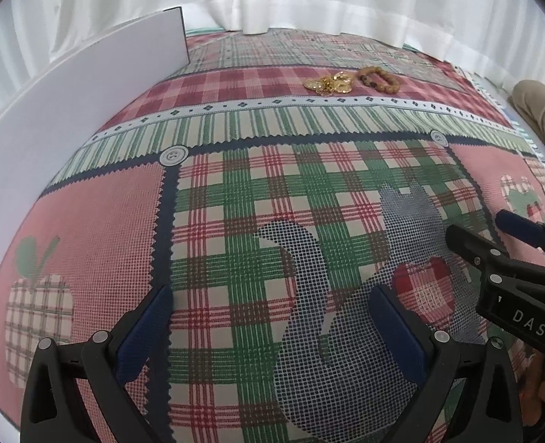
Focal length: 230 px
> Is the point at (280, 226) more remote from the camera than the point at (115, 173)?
no
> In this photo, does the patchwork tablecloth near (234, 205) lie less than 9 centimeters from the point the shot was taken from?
no
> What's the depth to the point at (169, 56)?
23.2 centimeters
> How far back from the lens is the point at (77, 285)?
10.3 centimeters
